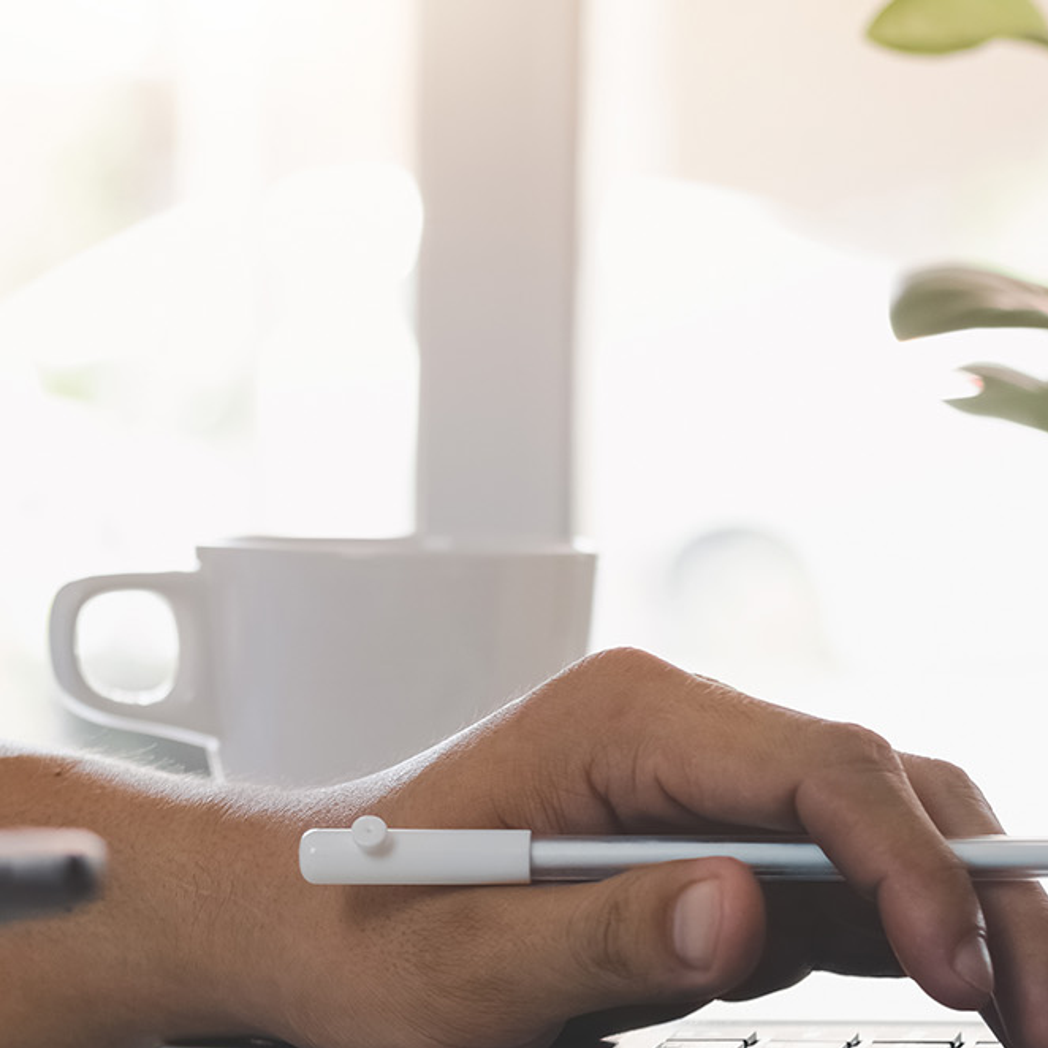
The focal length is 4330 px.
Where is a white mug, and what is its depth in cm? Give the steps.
Pixel: (337, 648)
Edge pixels: (60, 683), (589, 618)
Span in the image = √((589 − 60)² + (683 − 618)²) = 533 px
True span ≈ 11.3 cm
Depth = focal length × true span / span in the image = 4330 × 11.3 / 533 = 91.8 cm
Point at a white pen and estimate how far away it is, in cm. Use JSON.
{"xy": [759, 855], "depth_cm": 72.4}
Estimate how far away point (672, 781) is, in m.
0.742
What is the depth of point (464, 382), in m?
1.246
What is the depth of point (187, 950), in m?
0.765
